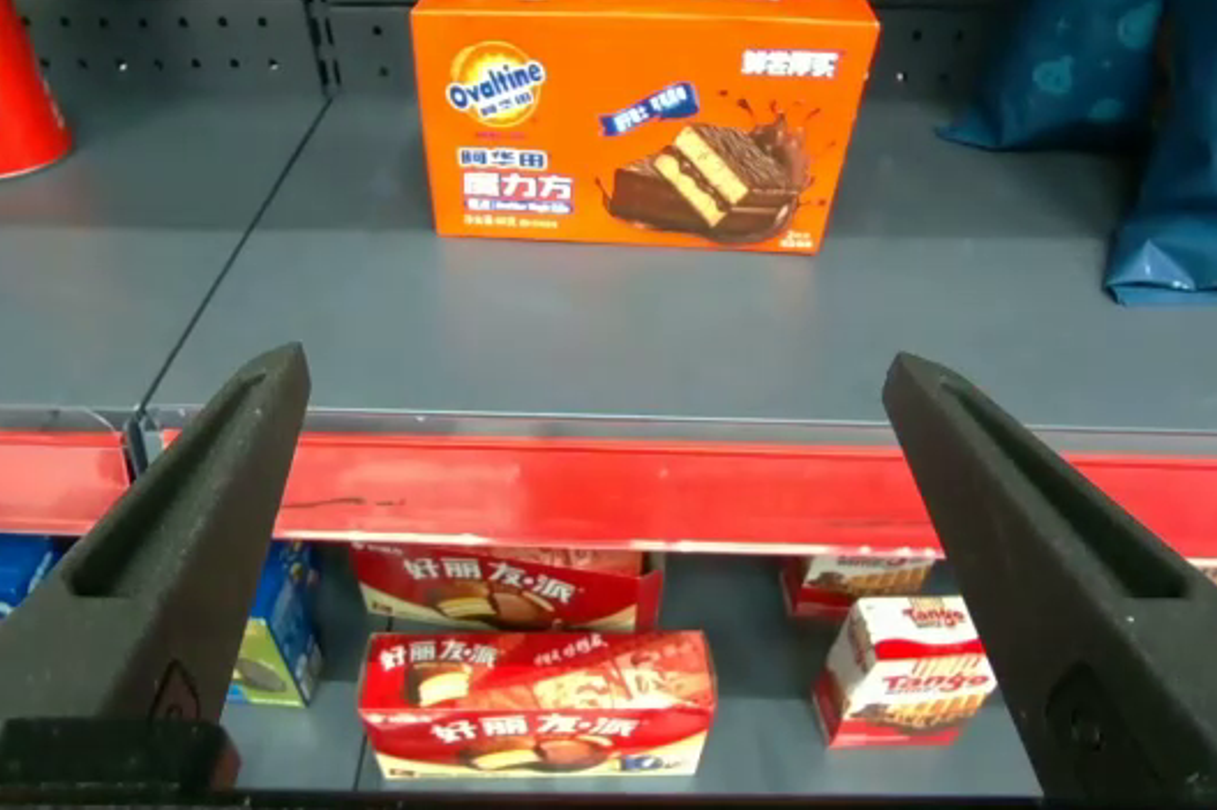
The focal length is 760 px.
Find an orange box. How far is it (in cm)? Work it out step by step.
Pixel: (636, 105)
Edge pixels: (421, 98), (852, 121)
Span in pixels = √((852 - 421)² + (121 - 98)²) = 432 px
Physical span ≈ 17.0 cm
Depth = focal length × physical span / span in pixels = 760 × 17.0 / 432 = 29.9 cm
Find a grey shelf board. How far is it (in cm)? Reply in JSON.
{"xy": [548, 335], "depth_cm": 29.6}
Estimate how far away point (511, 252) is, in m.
0.341
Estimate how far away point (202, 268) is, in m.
0.339
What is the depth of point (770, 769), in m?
0.557
